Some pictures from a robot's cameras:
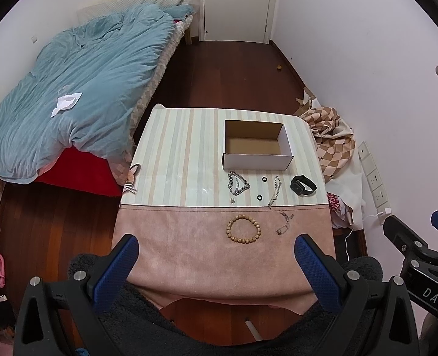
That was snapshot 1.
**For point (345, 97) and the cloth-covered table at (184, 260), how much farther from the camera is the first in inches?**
19.3

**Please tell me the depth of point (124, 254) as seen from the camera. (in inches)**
3.4

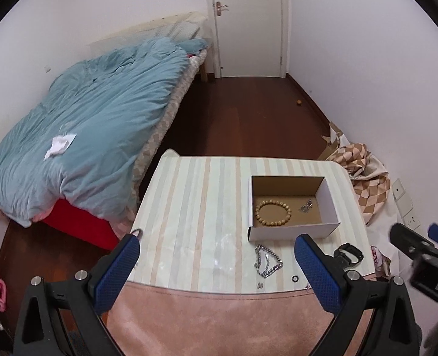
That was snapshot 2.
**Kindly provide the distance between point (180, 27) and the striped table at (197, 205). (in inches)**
82.8

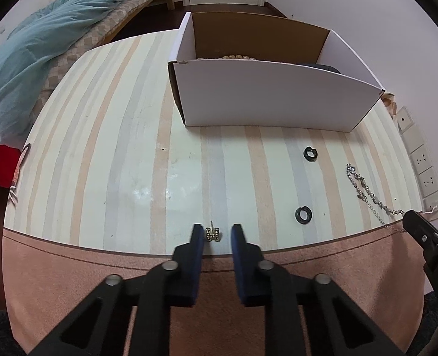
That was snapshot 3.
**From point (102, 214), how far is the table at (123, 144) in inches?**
2.7

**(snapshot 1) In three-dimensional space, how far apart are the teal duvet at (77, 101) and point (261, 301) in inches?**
30.4

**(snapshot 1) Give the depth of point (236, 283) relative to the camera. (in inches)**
14.5

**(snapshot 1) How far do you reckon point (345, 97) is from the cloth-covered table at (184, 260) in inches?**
47.2

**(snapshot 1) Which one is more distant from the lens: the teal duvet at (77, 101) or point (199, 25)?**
point (199, 25)

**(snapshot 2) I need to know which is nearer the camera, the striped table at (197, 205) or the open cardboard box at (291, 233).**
open cardboard box

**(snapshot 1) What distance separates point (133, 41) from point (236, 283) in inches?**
45.1

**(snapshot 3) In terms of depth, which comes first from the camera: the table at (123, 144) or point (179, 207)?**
point (179, 207)

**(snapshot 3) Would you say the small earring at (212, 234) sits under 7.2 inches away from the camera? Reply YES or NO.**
YES

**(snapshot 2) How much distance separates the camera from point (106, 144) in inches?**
16.5

